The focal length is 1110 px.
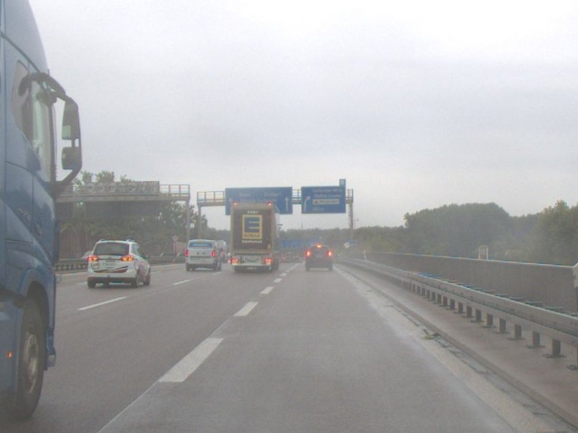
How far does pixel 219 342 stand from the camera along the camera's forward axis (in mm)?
17764

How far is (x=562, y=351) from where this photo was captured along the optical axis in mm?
14094

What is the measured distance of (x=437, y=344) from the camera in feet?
57.7

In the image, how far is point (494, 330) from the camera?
18476 millimetres

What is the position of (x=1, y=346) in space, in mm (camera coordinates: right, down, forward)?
(-2285, 985, 8893)

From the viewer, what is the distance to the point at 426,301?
28.0m

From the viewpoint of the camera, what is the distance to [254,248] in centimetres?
6480

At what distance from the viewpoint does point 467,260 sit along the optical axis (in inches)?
1144

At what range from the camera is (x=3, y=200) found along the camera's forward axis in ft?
29.0

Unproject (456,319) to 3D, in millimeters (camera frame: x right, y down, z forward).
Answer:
(3265, 1913, 21418)

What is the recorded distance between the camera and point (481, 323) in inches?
791

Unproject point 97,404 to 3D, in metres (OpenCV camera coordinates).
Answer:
(-1.85, 1.74, 10.80)
